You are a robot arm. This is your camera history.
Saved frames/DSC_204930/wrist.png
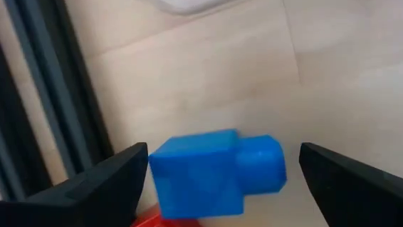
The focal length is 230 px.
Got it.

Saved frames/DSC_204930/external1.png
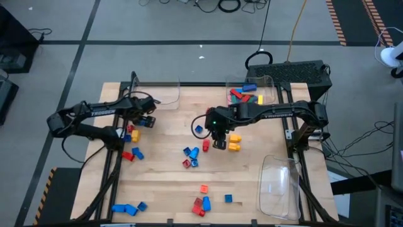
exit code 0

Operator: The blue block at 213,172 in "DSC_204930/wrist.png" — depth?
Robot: around 95 millimetres
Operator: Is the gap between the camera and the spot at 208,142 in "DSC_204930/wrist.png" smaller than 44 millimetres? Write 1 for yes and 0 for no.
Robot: 0
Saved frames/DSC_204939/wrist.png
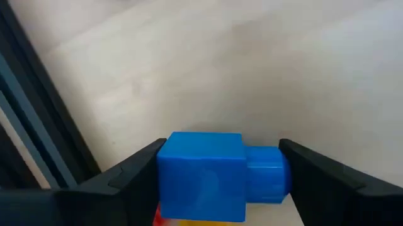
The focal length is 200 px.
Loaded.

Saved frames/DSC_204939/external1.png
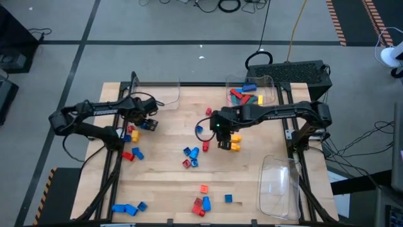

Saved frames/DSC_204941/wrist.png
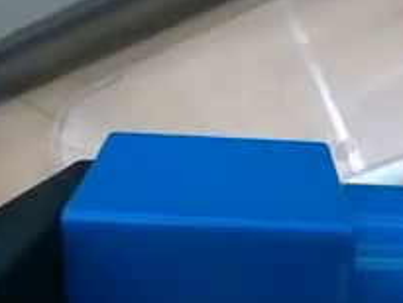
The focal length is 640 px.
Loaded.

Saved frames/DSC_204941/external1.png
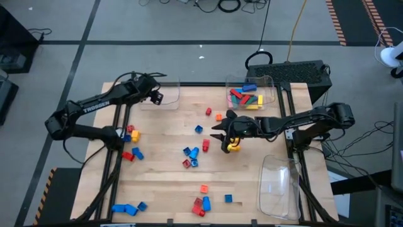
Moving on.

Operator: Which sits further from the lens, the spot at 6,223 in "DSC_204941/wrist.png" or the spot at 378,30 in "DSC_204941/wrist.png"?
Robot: the spot at 378,30 in "DSC_204941/wrist.png"
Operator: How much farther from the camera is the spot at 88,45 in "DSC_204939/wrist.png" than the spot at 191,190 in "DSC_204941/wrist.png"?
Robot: 30 millimetres
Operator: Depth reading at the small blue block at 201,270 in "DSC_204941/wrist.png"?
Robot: around 80 millimetres
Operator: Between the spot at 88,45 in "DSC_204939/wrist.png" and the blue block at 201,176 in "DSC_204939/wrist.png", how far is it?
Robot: around 99 millimetres
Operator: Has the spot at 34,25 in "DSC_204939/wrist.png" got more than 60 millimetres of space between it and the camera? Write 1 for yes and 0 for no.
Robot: 1
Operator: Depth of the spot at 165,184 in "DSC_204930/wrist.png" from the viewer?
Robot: around 101 millimetres
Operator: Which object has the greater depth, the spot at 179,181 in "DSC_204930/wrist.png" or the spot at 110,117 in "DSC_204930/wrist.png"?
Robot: the spot at 110,117 in "DSC_204930/wrist.png"
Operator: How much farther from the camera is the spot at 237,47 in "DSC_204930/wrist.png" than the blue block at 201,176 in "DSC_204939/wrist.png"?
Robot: 35 millimetres
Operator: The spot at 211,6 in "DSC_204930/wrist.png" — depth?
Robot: around 113 millimetres
